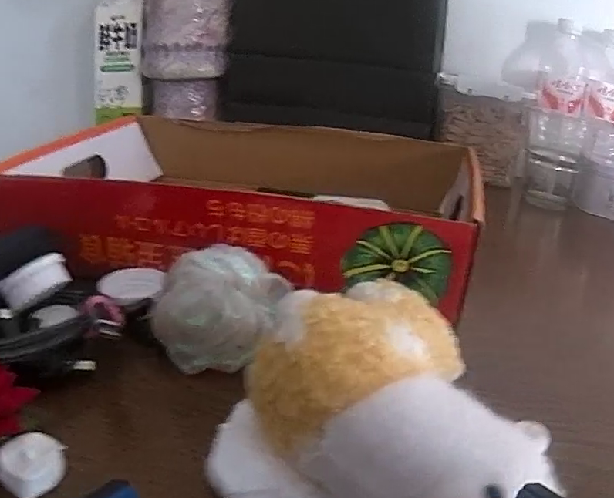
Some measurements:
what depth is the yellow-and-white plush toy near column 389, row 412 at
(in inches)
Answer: 6.7
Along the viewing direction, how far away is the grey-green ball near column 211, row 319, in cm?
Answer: 26.0
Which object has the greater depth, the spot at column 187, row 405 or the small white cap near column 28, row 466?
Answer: spot at column 187, row 405
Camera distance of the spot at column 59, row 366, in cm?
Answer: 25.3
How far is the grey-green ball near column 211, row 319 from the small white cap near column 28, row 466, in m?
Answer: 0.106
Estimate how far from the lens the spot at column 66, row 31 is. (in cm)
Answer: 89.0
